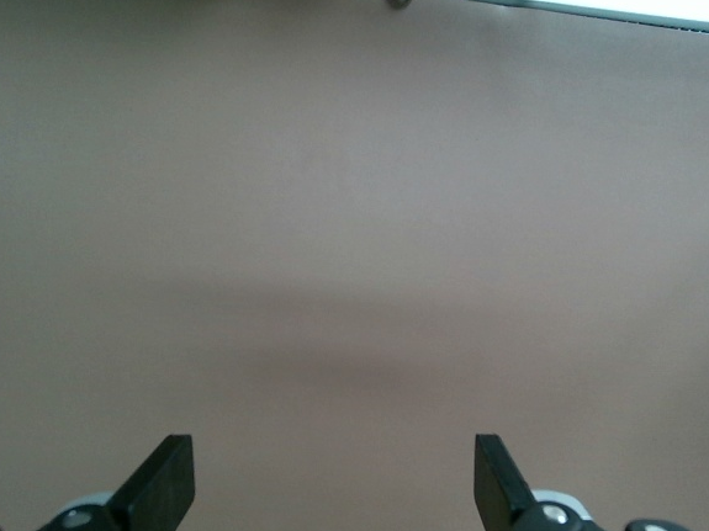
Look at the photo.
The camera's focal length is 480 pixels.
How far is pixel (143, 330) from where the picture was taken? Answer: 559 mm
How far is pixel (98, 349) from where the picture was taken? Answer: 561 mm
How far is pixel (133, 91) from where the picture was taken? Answer: 541 mm
